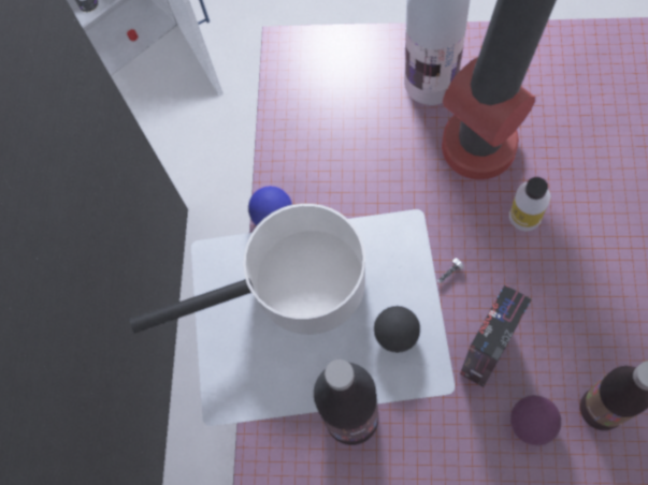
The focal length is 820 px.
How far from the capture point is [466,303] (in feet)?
3.945

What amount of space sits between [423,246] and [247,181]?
1043 millimetres

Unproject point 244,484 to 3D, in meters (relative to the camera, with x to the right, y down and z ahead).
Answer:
(-0.110, 0.334, 1.135)

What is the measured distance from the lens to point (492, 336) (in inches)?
39.70

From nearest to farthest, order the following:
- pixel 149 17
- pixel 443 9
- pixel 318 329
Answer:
pixel 443 9 → pixel 318 329 → pixel 149 17

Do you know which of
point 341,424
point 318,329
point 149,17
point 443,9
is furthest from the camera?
point 149,17

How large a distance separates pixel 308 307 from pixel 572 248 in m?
0.398

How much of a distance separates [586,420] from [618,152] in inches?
16.45

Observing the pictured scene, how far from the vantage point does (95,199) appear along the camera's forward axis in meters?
1.497

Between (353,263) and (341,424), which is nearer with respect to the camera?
(341,424)

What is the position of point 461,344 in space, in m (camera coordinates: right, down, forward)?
(0.197, 0.147, 1.181)

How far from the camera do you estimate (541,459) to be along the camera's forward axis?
3.664 ft

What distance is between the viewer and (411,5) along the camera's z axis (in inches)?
44.20

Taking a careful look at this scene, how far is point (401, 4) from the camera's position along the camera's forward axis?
2370 mm

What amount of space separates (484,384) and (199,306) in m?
0.406

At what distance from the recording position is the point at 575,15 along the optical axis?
231.2cm

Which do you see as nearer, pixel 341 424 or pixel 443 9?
pixel 341 424

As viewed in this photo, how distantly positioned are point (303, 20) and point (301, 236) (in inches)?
50.63

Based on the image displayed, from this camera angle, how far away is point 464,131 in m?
1.209

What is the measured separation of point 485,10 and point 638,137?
3.861 ft

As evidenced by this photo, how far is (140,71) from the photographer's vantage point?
2.357 meters

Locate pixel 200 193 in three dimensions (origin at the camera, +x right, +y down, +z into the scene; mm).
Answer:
(-331, -131, 2204)

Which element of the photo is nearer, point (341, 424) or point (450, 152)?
point (341, 424)
